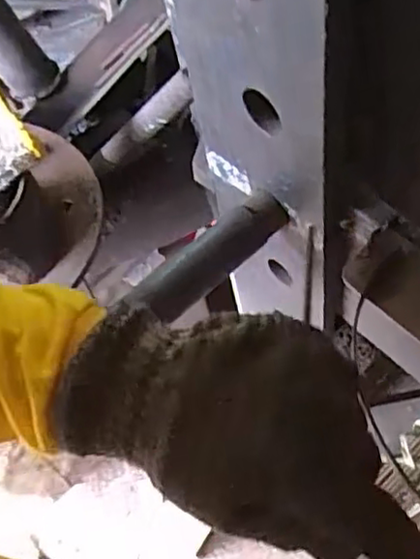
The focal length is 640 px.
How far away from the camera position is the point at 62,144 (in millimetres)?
623

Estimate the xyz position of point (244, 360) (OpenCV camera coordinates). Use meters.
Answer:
(0.017, 0.038, 0.298)

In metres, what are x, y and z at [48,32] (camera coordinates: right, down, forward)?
(-0.184, -0.294, 0.816)

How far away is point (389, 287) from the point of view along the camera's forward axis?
0.362 m

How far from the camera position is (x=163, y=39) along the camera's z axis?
697 millimetres

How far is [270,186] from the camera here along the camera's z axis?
455 millimetres

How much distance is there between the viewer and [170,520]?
4.213 feet

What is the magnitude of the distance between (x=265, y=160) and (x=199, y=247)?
75mm

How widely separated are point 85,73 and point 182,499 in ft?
1.773

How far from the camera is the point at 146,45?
70.4 cm

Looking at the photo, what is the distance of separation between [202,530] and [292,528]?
41.19 inches

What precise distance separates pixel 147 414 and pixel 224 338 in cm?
4.8

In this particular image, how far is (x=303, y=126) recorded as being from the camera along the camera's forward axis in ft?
1.238

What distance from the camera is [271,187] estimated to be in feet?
1.490

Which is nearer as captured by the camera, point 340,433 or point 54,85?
point 340,433

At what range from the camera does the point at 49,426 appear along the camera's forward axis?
30.0 centimetres

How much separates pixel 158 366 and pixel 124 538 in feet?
3.601

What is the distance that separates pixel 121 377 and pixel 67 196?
32.8 cm

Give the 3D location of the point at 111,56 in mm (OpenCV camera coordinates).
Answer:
(-98, -235, 710)

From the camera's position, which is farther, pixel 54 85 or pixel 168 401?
pixel 54 85
